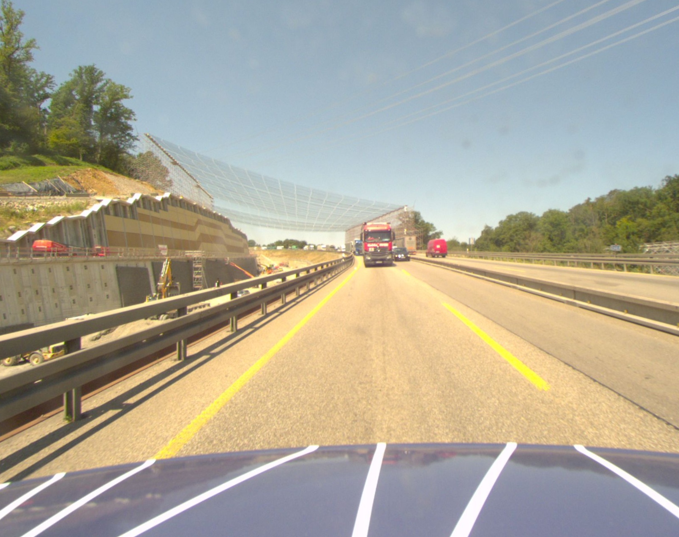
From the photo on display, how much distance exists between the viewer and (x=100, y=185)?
8151cm

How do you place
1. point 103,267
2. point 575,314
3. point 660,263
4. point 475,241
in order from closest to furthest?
point 575,314
point 660,263
point 475,241
point 103,267

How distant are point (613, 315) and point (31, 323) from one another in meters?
49.2

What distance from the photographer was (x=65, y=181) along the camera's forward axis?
72.0 m

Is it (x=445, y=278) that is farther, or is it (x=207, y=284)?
(x=207, y=284)

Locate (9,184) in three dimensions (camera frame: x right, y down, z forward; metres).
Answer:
(-48.90, -12.87, 64.01)

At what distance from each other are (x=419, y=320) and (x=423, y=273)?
1513cm

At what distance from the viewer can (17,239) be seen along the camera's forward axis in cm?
4676

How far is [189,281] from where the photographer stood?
7863cm

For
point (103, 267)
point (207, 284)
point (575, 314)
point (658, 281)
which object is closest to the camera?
point (575, 314)

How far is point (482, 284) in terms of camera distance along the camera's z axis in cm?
1583

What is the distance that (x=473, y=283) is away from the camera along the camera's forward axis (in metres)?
16.4

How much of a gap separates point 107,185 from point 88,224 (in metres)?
30.4

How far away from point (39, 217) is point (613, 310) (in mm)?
63767

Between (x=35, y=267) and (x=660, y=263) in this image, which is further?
(x=35, y=267)

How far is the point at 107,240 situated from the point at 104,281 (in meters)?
10.7

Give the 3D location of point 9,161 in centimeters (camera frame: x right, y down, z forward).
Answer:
(-5904, -1976, 7714)

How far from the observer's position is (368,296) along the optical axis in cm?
1367

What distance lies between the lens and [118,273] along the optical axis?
5592cm

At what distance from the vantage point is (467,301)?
1142cm

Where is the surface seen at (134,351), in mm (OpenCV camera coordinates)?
(-2127, 877, 4446)

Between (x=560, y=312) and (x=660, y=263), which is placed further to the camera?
(x=660, y=263)

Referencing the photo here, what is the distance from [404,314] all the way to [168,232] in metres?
82.6
